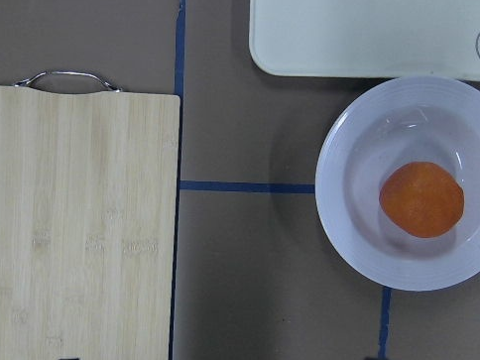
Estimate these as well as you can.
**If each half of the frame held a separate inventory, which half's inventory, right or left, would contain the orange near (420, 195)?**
right

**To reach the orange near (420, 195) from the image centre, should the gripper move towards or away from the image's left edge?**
away from

